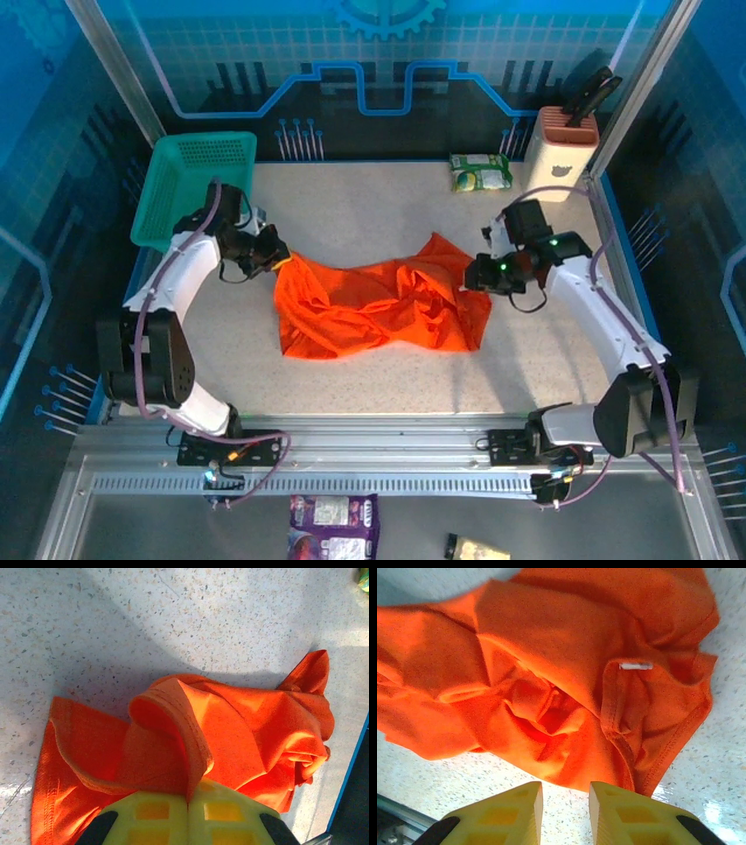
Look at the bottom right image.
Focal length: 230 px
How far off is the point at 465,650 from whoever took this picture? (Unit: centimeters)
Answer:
Around 27 cm.
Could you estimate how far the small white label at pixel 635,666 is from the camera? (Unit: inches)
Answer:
Around 7 in.
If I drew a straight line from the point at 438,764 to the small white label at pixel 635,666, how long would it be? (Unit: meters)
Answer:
Around 0.33 m.
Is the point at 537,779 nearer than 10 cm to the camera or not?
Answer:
No.
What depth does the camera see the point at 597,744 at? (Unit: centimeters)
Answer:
Around 23 cm.
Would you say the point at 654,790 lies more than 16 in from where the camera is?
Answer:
No.
